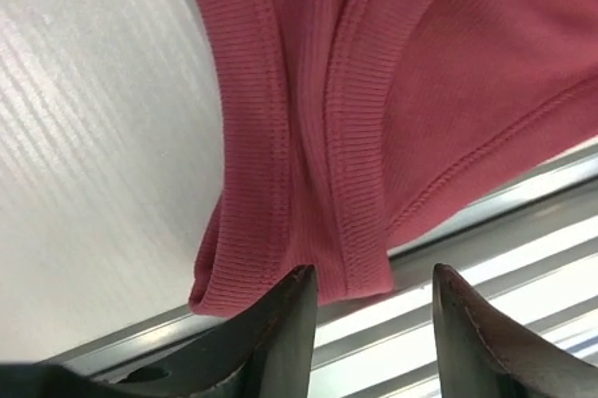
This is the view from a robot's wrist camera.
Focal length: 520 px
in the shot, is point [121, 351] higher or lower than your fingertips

lower

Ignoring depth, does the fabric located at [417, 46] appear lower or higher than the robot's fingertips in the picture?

higher

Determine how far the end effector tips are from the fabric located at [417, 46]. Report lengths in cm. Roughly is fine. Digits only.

7

